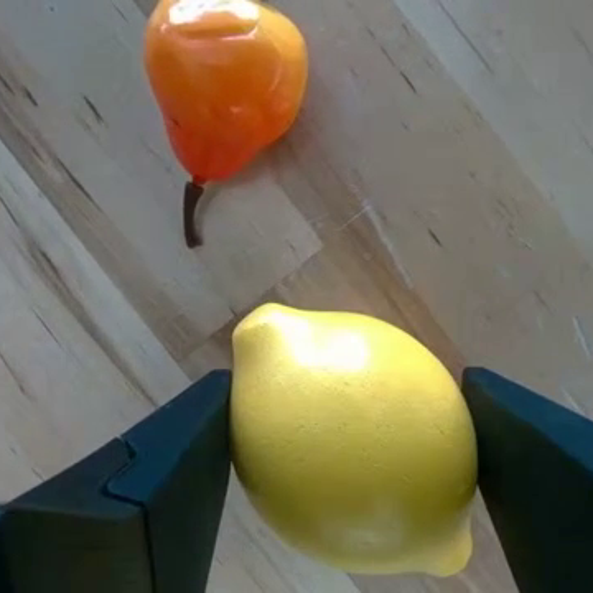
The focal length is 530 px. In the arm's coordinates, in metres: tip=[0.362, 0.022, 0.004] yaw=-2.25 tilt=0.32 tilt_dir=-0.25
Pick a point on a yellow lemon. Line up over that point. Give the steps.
Yellow lemon: pixel (354, 437)
Going straight down, the gripper lands at: (357, 387)
Offset right in the image ≈ 0.001 m
Offset up in the image ≈ -0.002 m
Image right, in the arm's axes = (cos(yaw), sin(yaw)) = (cos(-2.25), sin(-2.25)) = (-0.628, -0.778)
Image up, in the arm's axes = (-sin(yaw), cos(yaw)) = (0.778, -0.628)
Move = offset right × image right + offset up × image up = 0.001 × (-0.628, -0.778) + (-0.002) × (0.778, -0.628) = (-0.002, 0.000) m
New position = tip + move = (0.362, 0.022) + (-0.002, 0.000) = (0.360, 0.022) m
Length of the move = √((-0.002)² + 0.000²) = 0.002 m
Lined up already (within 0.02 m)? 0.002 < 0.02, so yes
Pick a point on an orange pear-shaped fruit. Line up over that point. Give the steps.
Orange pear-shaped fruit: pixel (224, 74)
Going straight down, the gripper lands at: (357, 387)
Offset right in the image ≈ -0.023 m
Offset up in the image ≈ 0.059 m
Image right, in the arm's axes = (cos(yaw), sin(yaw)) = (cos(-2.25), sin(-2.25)) = (-0.628, -0.778)
Image up, in the arm's axes = (-sin(yaw), cos(yaw)) = (0.778, -0.628)
Move = offset right × image right + offset up × image up = -0.023 × (-0.628, -0.778) + 0.059 × (0.778, -0.628) = (0.060, -0.019) m
New position = tip + move = (0.362, 0.022) + (0.060, -0.019) = (0.422, 0.003) m
Length of the move = √(0.060² + (-0.019)²) = 0.063 m
Lined up already (within 0.02 m)? 0.063 ≥ 0.02, so no
